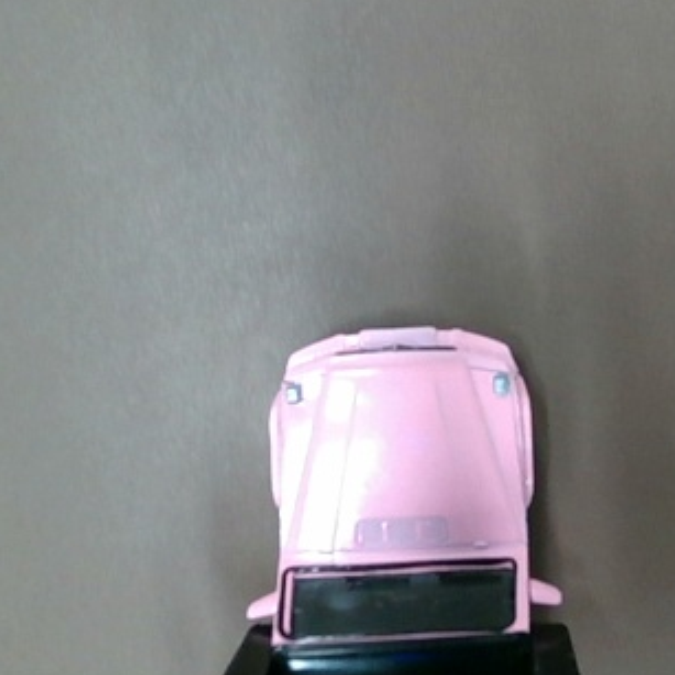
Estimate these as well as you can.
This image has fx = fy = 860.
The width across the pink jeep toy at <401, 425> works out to 4.8 cm.
